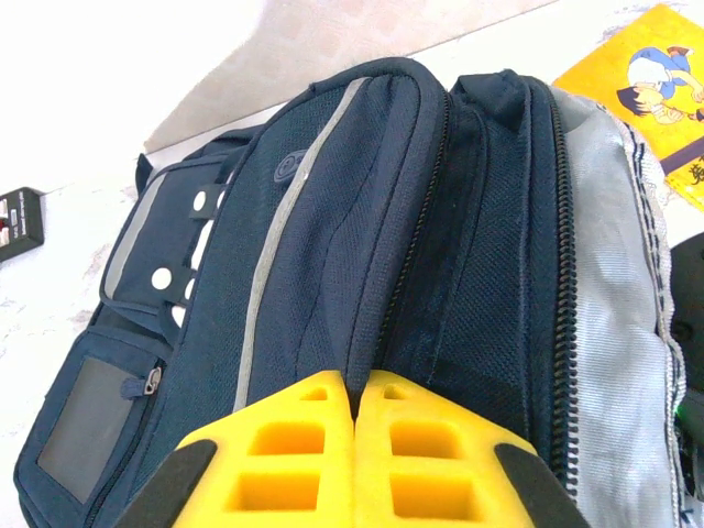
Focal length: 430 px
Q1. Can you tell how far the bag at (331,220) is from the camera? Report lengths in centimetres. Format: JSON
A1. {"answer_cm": 13.0}

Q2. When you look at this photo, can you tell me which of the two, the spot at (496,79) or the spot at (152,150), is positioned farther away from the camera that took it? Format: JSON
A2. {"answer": "spot at (152,150)"}

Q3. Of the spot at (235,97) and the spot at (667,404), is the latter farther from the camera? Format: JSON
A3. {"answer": false}

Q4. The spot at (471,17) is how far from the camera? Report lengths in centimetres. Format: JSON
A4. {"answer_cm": 46.0}

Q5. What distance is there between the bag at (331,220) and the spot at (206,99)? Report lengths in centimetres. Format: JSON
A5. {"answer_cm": 37.8}

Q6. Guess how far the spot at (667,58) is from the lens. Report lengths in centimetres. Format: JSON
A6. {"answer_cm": 41.2}

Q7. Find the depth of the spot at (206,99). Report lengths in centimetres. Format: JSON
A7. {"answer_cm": 44.3}

